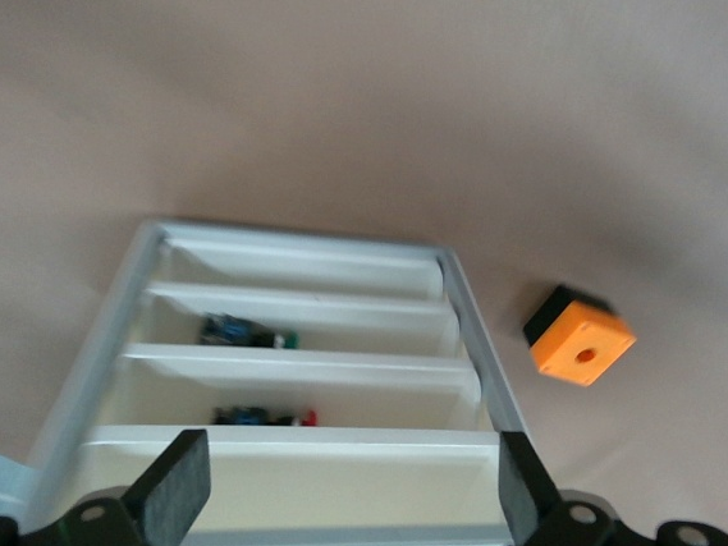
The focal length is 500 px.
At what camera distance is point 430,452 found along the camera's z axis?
0.320 metres

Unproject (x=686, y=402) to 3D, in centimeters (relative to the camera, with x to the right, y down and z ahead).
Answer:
(45.6, 18.3, 67.8)

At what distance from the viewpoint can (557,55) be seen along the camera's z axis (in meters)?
0.388

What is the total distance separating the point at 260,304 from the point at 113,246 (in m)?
0.173

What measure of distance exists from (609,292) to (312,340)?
1.117 feet

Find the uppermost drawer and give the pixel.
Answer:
(342, 471)

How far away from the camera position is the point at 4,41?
0.367m

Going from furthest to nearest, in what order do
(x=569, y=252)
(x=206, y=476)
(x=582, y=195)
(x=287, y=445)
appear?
(x=569, y=252), (x=582, y=195), (x=287, y=445), (x=206, y=476)

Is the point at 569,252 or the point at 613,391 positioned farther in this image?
the point at 613,391

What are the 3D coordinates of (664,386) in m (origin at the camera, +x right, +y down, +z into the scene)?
(0.410, 0.155, 0.655)

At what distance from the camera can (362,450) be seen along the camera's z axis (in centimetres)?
31.2

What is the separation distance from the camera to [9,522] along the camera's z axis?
0.104m

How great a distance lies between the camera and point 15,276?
48.9cm

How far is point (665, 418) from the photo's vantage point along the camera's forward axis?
2.292 ft

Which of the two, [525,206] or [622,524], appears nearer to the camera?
[622,524]

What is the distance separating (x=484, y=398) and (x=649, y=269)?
0.294 meters

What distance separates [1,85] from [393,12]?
30.1cm

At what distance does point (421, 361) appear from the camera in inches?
14.72
